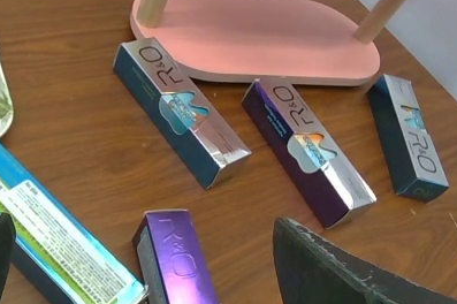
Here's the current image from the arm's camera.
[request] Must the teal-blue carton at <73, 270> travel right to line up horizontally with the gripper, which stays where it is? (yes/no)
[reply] yes
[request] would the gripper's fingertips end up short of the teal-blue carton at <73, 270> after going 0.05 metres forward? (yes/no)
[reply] yes
